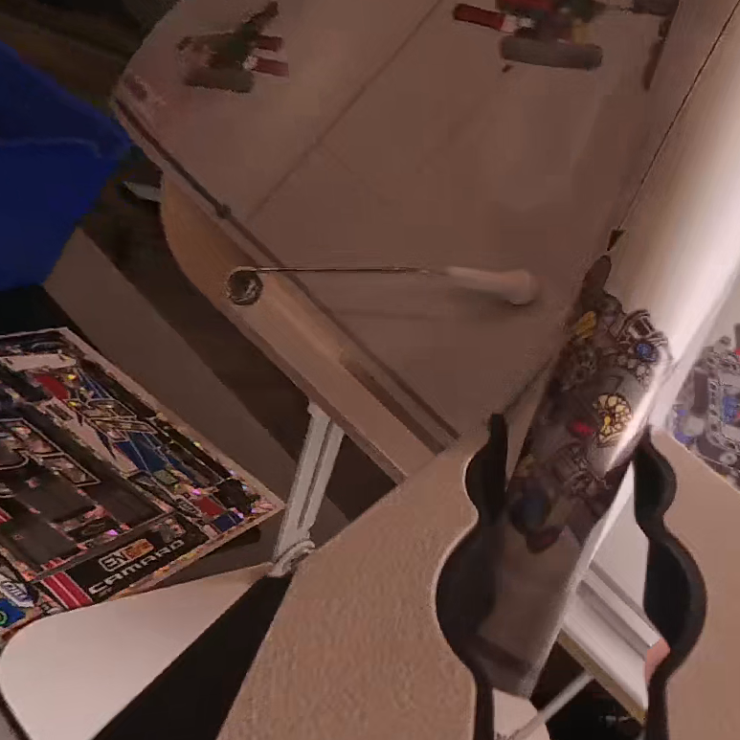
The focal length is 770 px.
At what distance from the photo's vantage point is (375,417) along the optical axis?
254 millimetres

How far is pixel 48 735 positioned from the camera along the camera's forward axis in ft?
0.95

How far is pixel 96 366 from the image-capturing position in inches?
19.26

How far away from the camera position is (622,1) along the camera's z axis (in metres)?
0.26

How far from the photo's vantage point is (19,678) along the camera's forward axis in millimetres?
306

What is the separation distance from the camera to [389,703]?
0.08m
